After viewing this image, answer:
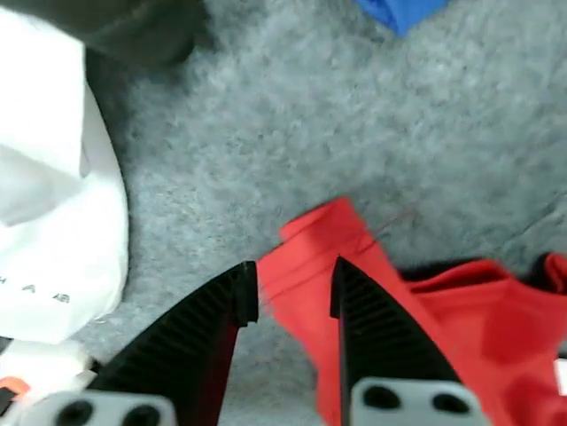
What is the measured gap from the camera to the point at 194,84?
0.469 feet

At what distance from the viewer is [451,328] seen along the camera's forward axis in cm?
17.6

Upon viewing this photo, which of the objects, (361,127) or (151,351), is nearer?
(151,351)

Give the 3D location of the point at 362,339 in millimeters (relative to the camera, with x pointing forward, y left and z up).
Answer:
(92, -21, -30)

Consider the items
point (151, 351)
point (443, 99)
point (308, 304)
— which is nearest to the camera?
point (151, 351)

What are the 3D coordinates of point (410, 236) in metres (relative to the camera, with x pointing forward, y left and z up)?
(0.169, -0.058, -0.012)

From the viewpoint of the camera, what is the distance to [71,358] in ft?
0.805

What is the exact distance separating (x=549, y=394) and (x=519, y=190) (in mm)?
105

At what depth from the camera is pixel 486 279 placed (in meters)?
0.169

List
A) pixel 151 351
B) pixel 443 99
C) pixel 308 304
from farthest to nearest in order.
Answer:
1. pixel 308 304
2. pixel 443 99
3. pixel 151 351

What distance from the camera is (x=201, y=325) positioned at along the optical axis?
10.0 centimetres

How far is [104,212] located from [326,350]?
13.1 centimetres

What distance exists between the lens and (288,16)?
125mm

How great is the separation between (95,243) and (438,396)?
0.157 meters

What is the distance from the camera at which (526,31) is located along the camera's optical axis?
0.390 feet

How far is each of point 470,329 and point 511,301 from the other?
0.072 feet

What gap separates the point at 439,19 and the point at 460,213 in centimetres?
7.4

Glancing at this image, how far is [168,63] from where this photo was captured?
113 mm

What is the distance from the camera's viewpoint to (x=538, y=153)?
0.141 m

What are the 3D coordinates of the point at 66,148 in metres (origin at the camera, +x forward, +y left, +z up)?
(0.128, 0.065, 0.019)

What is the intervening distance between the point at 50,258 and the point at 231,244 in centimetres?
8.2

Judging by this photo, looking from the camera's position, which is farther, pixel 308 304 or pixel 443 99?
pixel 308 304
